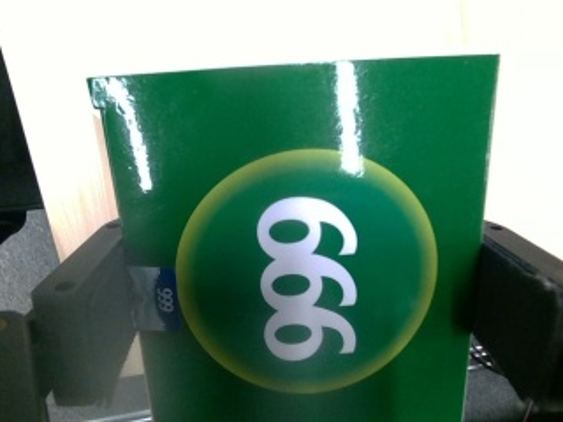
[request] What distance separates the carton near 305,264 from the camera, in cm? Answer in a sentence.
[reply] The image puts the carton near 305,264 at a depth of 7.6 cm.
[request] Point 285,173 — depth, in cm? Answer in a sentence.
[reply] The distance between the lens and point 285,173 is 7.2 cm.
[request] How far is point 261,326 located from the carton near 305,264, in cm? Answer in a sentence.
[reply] The 3D distance between point 261,326 and the carton near 305,264 comes to 1.6 cm.
